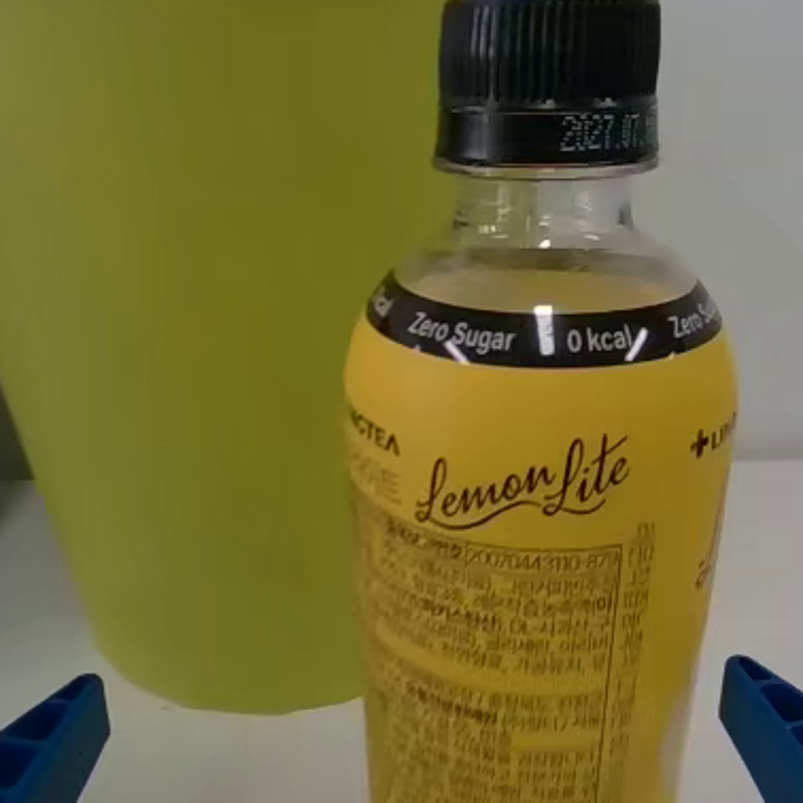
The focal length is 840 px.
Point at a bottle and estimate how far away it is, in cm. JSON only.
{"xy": [540, 442], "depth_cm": 10.9}
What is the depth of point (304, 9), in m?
0.17
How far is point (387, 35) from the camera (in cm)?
18.5
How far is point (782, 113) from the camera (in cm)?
36.4
